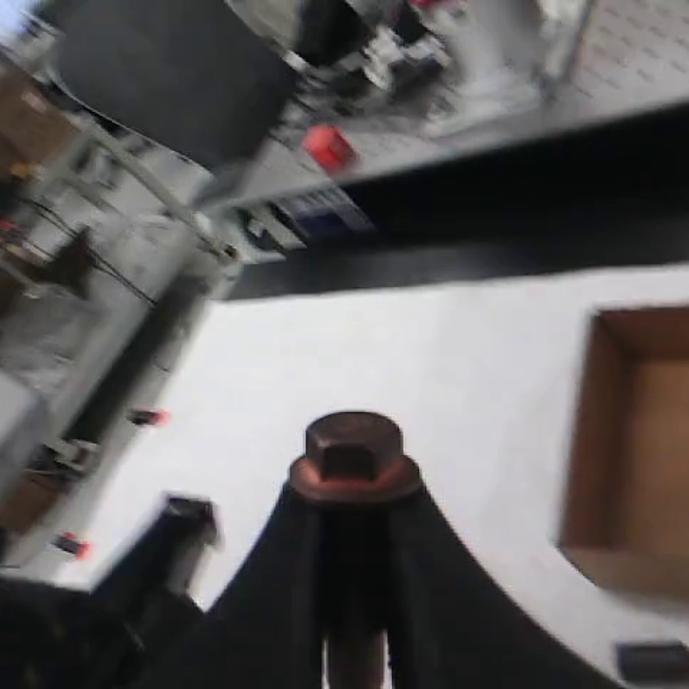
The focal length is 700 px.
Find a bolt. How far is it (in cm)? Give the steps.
Pixel: (349, 444)
Endpoints: (306, 446), (402, 446)
Size in the image = 402 - 306 = 96 px
Physical size ≈ 1.4 cm
Depth = focal length * physical size / size in the image = 700 * 1.4 / 96 = 10.2 cm
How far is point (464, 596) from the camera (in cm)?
8.1
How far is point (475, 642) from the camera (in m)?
0.072
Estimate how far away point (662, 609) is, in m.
0.297
